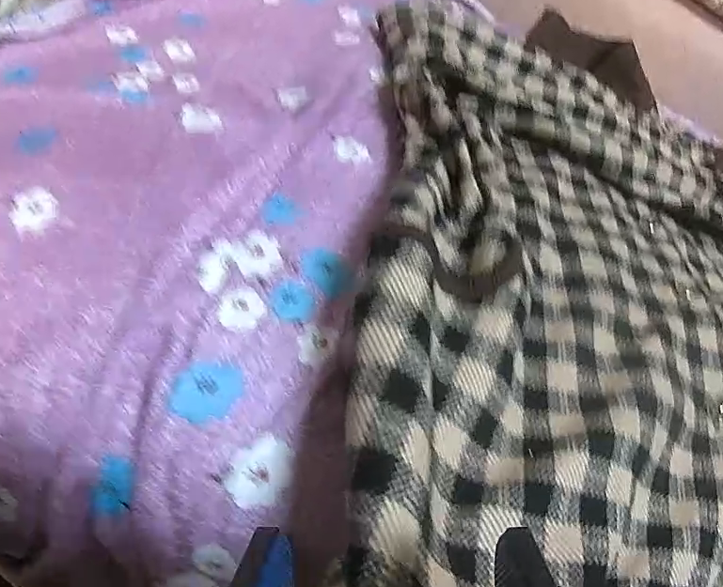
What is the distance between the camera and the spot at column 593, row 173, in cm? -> 40.0
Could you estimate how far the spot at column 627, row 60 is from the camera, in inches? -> 23.1
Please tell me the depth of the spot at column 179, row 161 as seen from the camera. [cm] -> 28.3
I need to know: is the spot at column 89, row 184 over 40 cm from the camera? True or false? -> false
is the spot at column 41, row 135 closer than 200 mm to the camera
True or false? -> false
